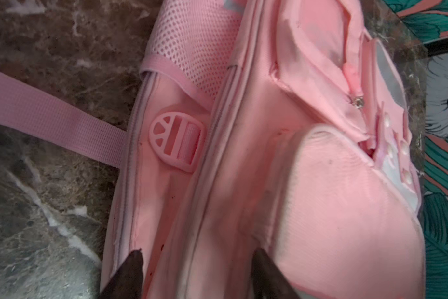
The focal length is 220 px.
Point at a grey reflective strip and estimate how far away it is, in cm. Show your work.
Pixel: (391, 80)
Opposite edges: (376, 46), (404, 107)
Apparent span = sqrt((404 - 376)^2 + (107 - 46)^2) = 67 px
Actual span ≈ 7.4 cm
Distance from the camera = focal length * actual span / apparent span = 220 * 7.4 / 67 = 24.3 cm
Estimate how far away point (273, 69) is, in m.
0.128
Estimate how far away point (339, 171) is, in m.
0.135
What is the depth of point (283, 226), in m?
0.102
